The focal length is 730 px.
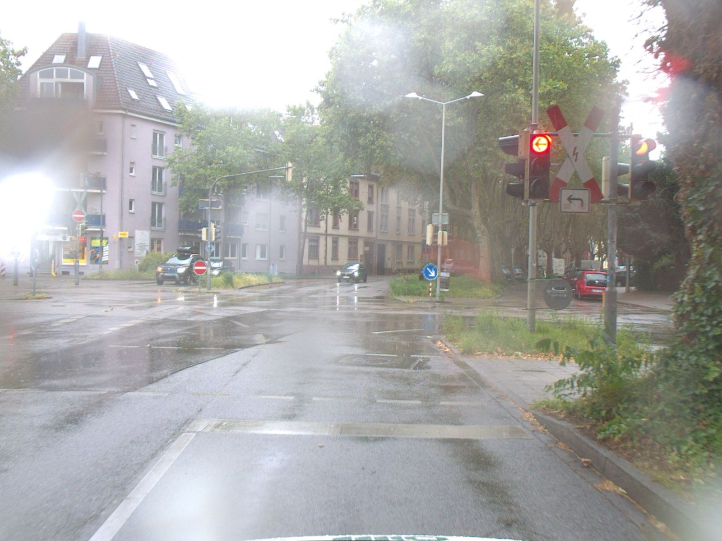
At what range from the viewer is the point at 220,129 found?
54.0m

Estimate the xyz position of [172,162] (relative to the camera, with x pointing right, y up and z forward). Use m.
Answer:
(-14.16, 7.69, 54.38)

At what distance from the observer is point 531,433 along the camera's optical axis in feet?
22.1

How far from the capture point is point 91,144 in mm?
54556

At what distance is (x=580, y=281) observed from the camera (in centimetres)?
3895

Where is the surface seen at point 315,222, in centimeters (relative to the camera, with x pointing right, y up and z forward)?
(-490, 493, 7788)

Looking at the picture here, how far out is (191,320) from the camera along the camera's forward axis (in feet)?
106

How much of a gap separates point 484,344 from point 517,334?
1.45 metres

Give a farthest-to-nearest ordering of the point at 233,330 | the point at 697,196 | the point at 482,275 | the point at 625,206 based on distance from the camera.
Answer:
the point at 482,275, the point at 233,330, the point at 625,206, the point at 697,196

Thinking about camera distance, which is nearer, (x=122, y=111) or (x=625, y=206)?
(x=625, y=206)

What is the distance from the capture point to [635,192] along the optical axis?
9.73 m

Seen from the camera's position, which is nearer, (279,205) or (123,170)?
(123,170)

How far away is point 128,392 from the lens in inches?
315

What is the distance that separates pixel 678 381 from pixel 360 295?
2482cm

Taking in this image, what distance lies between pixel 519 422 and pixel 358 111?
30.6 m

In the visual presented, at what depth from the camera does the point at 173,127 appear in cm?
5987

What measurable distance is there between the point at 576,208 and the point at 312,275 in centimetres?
6223

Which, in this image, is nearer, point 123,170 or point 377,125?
point 377,125

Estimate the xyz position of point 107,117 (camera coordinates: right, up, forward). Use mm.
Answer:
(-19321, 11075, 55183)

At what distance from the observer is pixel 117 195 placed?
181ft

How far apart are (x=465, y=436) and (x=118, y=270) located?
45069 mm

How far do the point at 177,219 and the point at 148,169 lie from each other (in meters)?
4.84

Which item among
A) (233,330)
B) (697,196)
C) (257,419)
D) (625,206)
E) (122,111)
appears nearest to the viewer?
(697,196)
